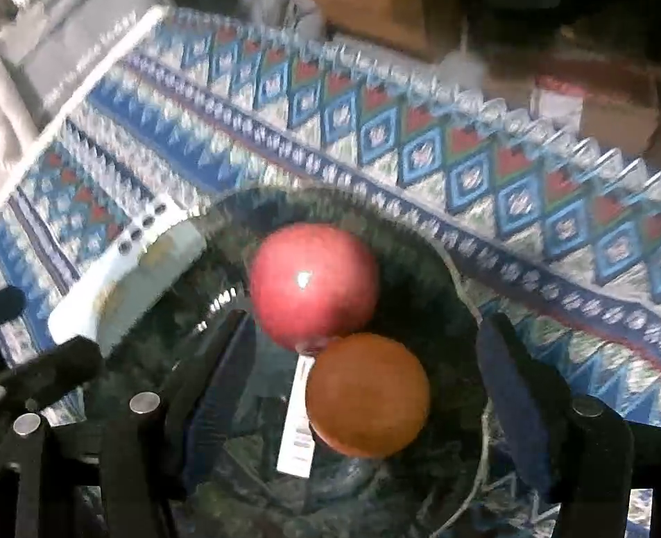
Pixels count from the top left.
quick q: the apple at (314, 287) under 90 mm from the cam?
No
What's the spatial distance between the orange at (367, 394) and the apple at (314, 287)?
Roughly 58 mm
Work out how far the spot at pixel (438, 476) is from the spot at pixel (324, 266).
Roughly 129 mm
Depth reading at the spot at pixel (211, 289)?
Roughly 301 mm
